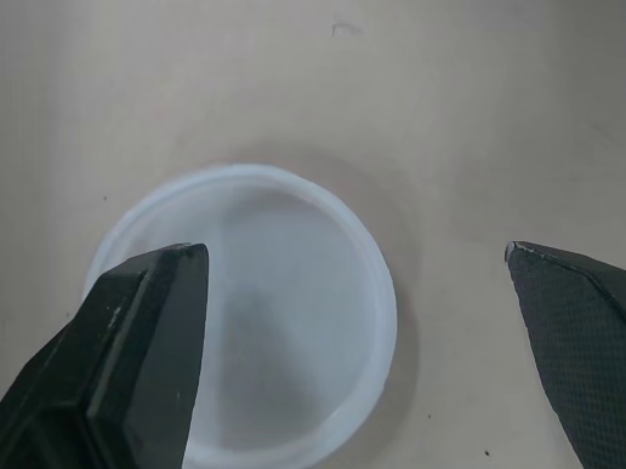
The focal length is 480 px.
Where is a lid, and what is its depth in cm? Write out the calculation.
Location: (251, 332)
Edge pixels: (176, 178), (332, 452)
Span in the image = √((332 − 176)² + (452 − 178)²) = 315 px
Real span ≈ 7.3 cm
Depth = focal length × real span / span in the image = 480 × 7.3 / 315 = 11.1 cm
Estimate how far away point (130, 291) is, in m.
0.069
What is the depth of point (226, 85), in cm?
12.2
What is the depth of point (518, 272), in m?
0.096
